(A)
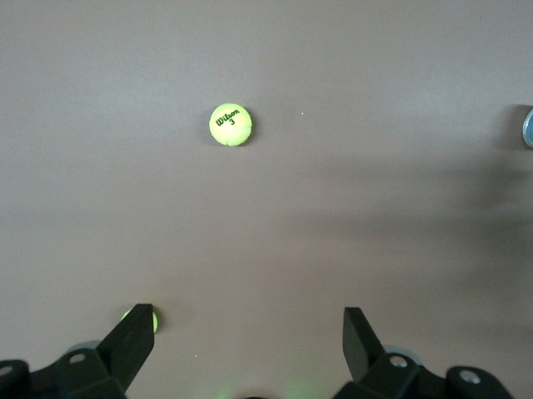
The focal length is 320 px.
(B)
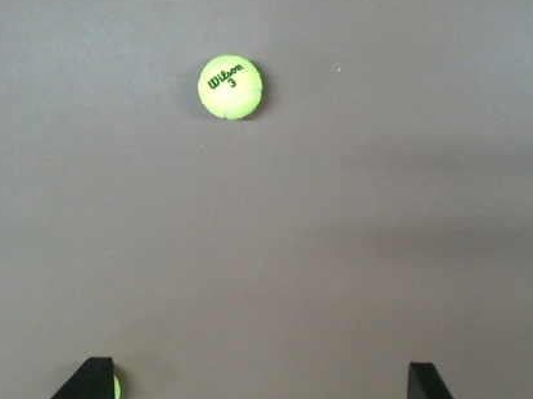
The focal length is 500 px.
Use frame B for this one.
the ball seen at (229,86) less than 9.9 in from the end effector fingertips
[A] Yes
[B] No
B

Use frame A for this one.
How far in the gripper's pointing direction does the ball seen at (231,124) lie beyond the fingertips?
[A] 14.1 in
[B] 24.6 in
A

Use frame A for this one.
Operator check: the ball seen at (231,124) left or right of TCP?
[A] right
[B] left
B

